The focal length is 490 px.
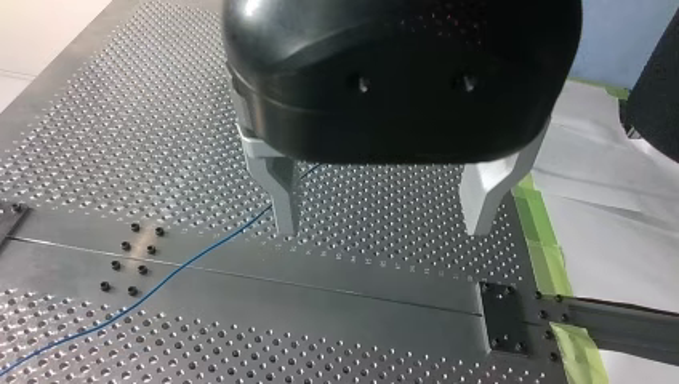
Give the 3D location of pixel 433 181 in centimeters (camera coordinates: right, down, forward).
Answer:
(14.1, -4.1, 77.7)

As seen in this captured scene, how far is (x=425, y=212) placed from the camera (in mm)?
727

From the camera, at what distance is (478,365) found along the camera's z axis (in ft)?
1.846

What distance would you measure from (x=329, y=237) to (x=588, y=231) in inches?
16.49

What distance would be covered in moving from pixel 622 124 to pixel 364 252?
768 millimetres

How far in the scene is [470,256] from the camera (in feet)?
2.226

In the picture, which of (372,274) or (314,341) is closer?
(314,341)

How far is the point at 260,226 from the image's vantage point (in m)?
0.648

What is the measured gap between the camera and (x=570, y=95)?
1083 mm

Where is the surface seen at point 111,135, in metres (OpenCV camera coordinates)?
(-0.343, -0.106, 0.717)

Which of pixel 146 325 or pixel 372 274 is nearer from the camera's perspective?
pixel 146 325

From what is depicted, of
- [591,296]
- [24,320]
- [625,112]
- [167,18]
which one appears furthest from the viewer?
[625,112]

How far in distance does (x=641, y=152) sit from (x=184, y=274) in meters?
0.918

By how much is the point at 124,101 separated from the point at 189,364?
1.535 feet

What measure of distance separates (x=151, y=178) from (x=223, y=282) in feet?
0.662

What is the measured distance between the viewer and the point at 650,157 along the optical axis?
988 mm

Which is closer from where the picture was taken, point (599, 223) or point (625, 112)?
point (599, 223)

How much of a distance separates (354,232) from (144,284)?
0.272m

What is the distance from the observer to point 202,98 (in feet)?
2.688

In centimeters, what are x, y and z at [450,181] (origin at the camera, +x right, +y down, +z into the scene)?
(17.1, -4.1, 78.5)

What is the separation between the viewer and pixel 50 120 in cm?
71.5

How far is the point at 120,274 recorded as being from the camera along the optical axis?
55.9 cm

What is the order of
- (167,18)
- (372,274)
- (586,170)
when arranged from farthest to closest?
(167,18), (586,170), (372,274)
